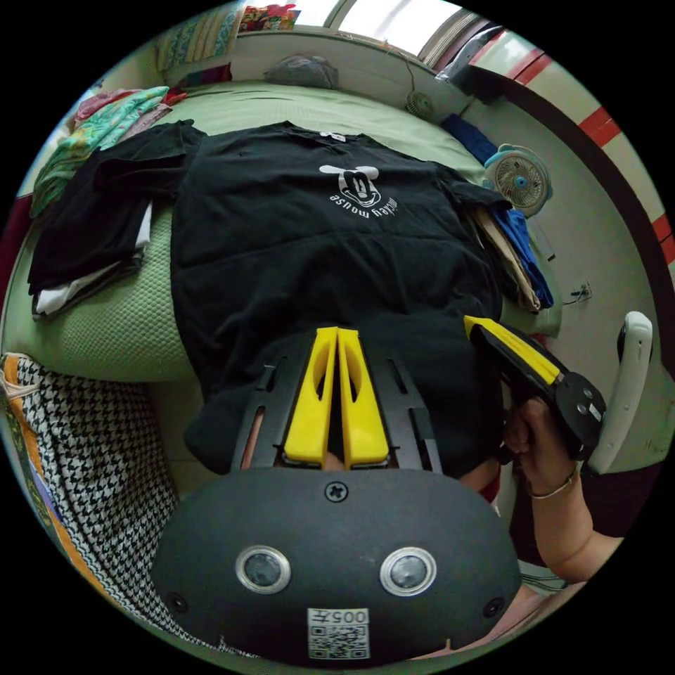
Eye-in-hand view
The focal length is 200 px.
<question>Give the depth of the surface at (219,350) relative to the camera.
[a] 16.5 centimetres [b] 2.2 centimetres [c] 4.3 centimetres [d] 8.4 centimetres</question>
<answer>[a] 16.5 centimetres</answer>
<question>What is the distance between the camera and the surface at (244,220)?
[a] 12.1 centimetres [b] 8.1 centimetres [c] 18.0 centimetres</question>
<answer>[c] 18.0 centimetres</answer>
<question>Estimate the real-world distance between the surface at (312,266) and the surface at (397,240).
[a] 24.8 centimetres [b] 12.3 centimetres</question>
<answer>[b] 12.3 centimetres</answer>
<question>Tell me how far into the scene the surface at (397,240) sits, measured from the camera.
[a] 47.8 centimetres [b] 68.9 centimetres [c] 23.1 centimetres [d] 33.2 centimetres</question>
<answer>[c] 23.1 centimetres</answer>
